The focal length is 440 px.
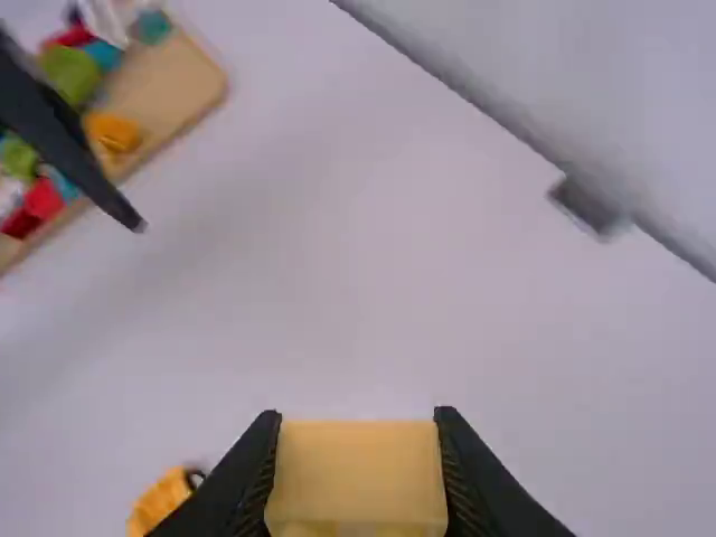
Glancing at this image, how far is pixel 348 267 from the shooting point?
0.401m

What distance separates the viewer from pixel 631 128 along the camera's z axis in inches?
13.00

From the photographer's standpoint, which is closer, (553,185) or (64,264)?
(553,185)

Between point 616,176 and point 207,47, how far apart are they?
0.485 m

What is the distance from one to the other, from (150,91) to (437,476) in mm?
580

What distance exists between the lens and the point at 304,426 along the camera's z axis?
8.9 cm

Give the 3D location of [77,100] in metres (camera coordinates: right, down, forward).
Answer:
(-0.333, -0.205, 0.514)

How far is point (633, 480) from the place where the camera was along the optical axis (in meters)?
0.304

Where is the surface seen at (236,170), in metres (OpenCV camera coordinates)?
(-0.130, -0.109, 0.464)

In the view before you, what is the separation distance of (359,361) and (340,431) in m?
0.284

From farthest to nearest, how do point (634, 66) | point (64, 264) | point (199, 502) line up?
point (64, 264) → point (634, 66) → point (199, 502)

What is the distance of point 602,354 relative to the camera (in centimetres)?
33.6

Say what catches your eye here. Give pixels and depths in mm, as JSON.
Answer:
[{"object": "yellow block", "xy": [358, 473], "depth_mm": 82}]

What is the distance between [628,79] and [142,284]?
0.451 meters

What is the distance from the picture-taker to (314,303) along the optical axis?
0.395 meters

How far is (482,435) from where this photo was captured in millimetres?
332

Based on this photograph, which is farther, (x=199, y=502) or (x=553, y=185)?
(x=553, y=185)

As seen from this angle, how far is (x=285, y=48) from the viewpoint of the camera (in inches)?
20.25
